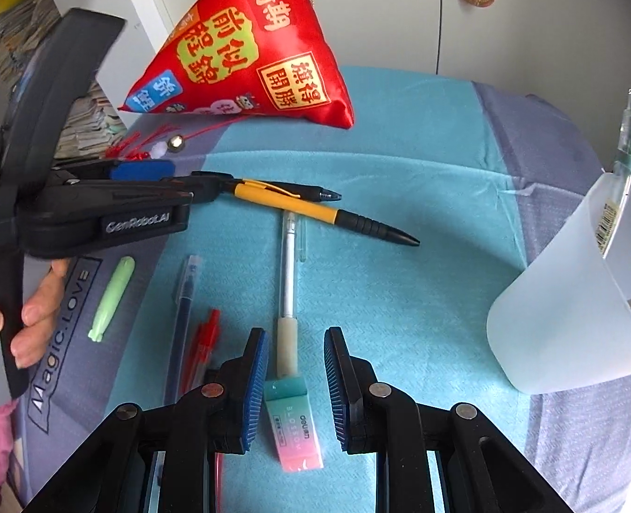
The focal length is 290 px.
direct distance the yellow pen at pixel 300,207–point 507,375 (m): 0.157
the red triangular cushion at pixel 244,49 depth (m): 0.170
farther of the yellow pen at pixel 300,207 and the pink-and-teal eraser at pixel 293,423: yellow pen
